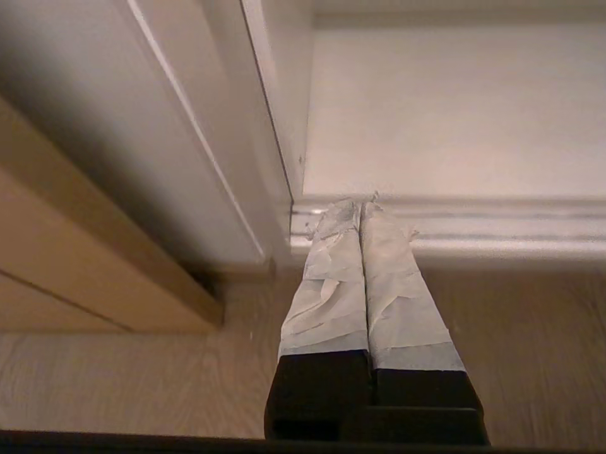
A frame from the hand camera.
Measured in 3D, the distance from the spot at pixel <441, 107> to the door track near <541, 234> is 0.295m.
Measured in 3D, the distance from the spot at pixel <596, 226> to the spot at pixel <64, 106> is 0.749m.
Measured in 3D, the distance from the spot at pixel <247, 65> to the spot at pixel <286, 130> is 0.159m.
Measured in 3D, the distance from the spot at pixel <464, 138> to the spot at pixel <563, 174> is 0.176m.
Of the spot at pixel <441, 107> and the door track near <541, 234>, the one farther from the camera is the spot at pixel <441, 107>.
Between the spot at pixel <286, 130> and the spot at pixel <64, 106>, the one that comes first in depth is the spot at pixel <64, 106>.
